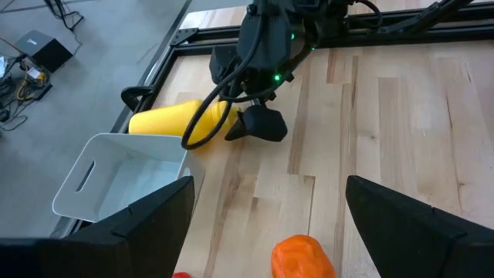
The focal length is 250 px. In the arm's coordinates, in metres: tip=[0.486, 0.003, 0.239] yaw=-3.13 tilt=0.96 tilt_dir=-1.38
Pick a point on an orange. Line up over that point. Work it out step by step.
Orange: pixel (303, 257)
Where the gripper would land: (304, 255)
Offset right in the image: about -0.001 m
Offset up in the image: about -0.001 m
Image right, in the arm's axes = (cos(yaw), sin(yaw)) = (cos(-3.13), sin(-3.13)) = (-1.000, -0.012)
Image up, in the arm's axes = (-sin(yaw), cos(yaw)) = (0.012, -1.000)
Move = offset right * image right + offset up * image up = -0.001 * (-1.000, -0.012) + (-0.001) * (0.012, -1.000) = (0.001, 0.001) m
New position = tip + move = (0.486, 0.003) + (0.001, 0.001) = (0.487, 0.004) m
Distance to move = sqrt(0.001^2 + 0.001^2) = 0.001 m
Lined up before moving (within 0.02 m)? 0.001 < 0.02, so yes
